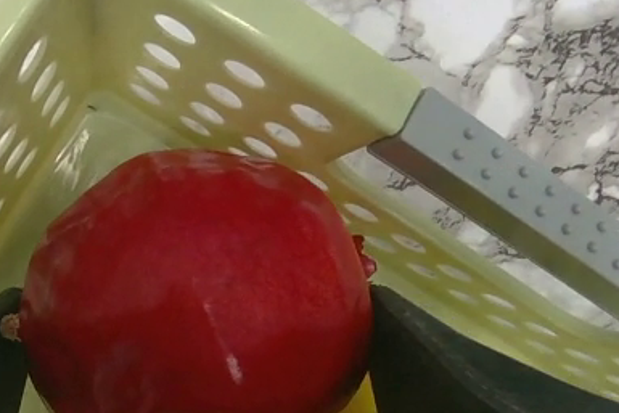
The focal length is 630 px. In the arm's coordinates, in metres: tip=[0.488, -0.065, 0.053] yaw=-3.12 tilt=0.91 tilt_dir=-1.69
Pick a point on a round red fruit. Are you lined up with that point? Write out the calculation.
Round red fruit: pixel (196, 314)
Where the gripper would land if lowered straight down: (198, 303)
Gap right in the picture ≈ -0.007 m
Gap up in the picture ≈ 0.003 m
Picture right, in the arm's axes = (cos(yaw), sin(yaw)) = (cos(-3.12), sin(-3.12)) = (-1.000, -0.022)
Picture up, in the arm's axes = (-sin(yaw), cos(yaw)) = (0.022, -1.000)
Move = gap right × picture right + gap up × picture up = -0.007 × (-1.000, -0.022) + 0.003 × (0.022, -1.000) = (0.007, -0.003) m
Target = tip + move = (0.488, -0.065) + (0.007, -0.003) = (0.495, -0.068) m
Distance to move = √(0.007² + (-0.003)²) = 0.008 m
Lined up (within 0.02 m)? 0.008 < 0.02, so yes
